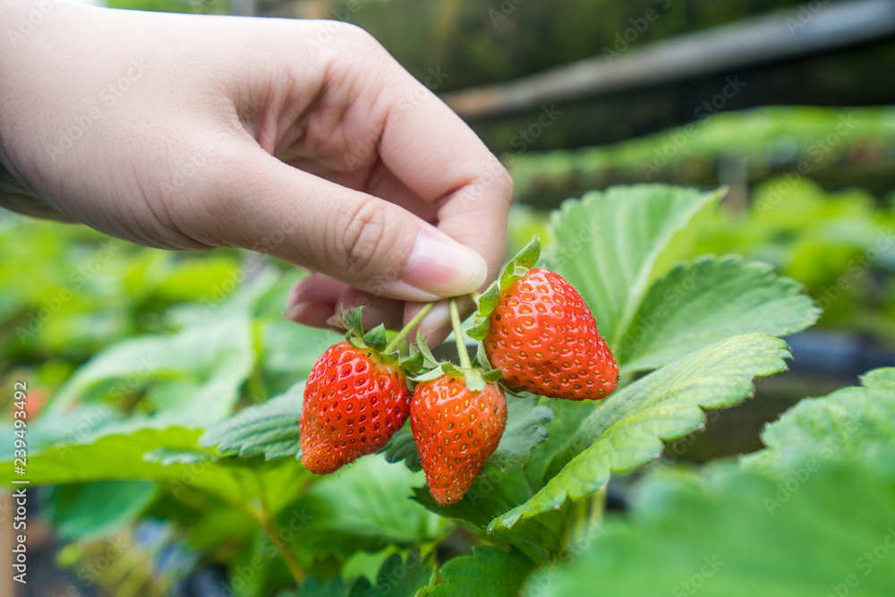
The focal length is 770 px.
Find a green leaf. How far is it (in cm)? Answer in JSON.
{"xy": [653, 417], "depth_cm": 15.2}
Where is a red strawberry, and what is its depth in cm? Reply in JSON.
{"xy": [456, 432], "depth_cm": 17.5}
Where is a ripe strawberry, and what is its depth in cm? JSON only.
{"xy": [542, 334], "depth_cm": 18.5}
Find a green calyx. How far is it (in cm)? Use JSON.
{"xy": [502, 285], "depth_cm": 19.5}
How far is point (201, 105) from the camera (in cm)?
21.8
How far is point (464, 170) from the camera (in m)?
0.252
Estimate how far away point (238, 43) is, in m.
0.228
